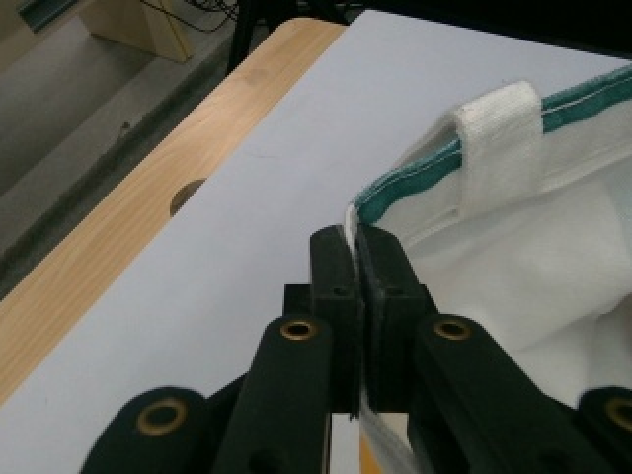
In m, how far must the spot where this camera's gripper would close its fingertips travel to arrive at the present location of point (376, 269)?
0.028

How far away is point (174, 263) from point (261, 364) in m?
0.254

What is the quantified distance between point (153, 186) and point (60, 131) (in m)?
1.284

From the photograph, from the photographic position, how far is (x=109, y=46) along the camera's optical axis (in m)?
1.614

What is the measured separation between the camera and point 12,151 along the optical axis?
138.8 cm

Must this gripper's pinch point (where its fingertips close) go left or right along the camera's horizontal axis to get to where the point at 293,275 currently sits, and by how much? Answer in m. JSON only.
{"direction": "left", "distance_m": 0.022}

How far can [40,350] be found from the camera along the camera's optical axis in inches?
11.96

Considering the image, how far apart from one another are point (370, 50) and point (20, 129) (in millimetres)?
1519

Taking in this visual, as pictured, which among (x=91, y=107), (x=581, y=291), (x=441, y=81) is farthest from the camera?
(x=91, y=107)

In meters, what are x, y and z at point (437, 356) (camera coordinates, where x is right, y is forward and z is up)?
(0.018, 0.065, -0.018)

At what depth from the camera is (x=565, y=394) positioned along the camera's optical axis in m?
0.212

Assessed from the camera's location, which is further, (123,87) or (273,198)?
(123,87)

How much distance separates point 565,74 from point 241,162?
25.9 centimetres

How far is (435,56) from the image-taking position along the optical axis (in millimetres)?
365

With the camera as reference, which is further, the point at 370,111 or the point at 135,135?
the point at 135,135

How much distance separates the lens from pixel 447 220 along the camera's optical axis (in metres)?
0.146

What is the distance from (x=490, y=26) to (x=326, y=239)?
125.0 cm

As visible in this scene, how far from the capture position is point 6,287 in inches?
43.86

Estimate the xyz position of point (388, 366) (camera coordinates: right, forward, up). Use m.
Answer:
(0.013, 0.080, -0.024)

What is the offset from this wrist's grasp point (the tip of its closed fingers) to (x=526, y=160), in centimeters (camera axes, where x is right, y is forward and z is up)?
(5.7, 1.8, 3.1)

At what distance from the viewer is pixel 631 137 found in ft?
0.471

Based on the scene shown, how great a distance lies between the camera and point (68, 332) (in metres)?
0.285

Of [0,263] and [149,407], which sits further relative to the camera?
[0,263]

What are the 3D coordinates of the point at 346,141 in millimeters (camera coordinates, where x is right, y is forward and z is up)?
(23, 331, 74)

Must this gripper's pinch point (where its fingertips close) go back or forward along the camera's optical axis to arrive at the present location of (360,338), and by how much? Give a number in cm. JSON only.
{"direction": "back", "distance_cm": 3.1}

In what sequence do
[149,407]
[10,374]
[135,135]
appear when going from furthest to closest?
[135,135] → [10,374] → [149,407]

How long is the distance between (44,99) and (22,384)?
5.185 feet
